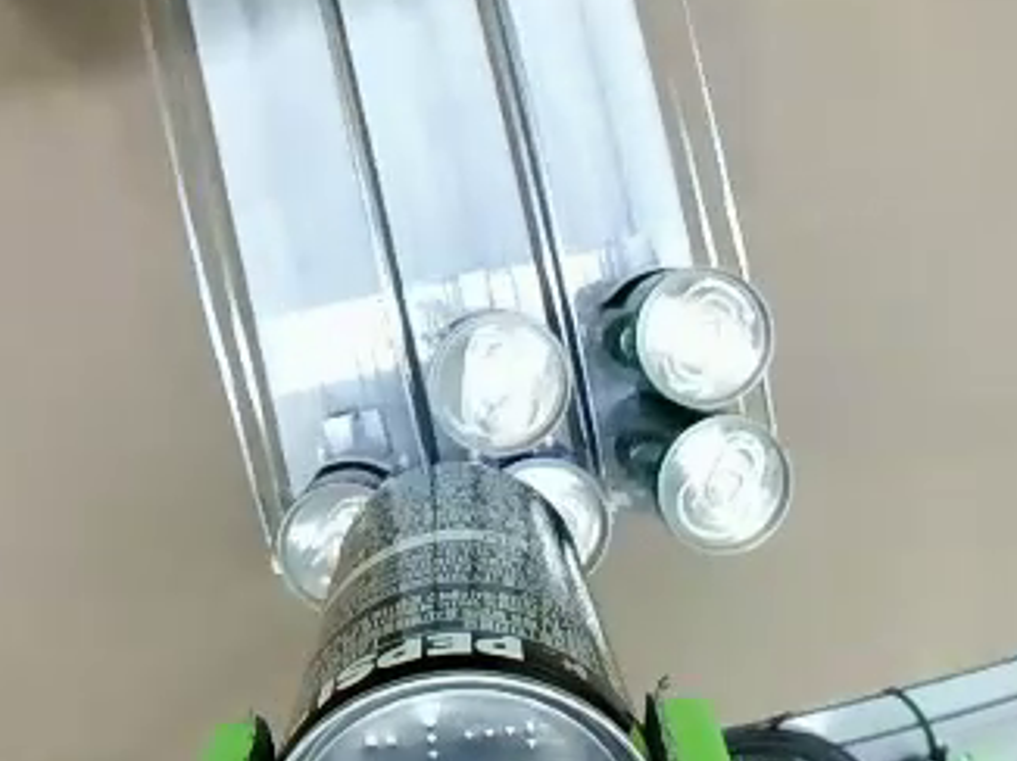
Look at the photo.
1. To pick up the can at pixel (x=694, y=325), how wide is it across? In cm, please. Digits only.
5.7
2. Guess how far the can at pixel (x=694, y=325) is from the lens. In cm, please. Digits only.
39.8
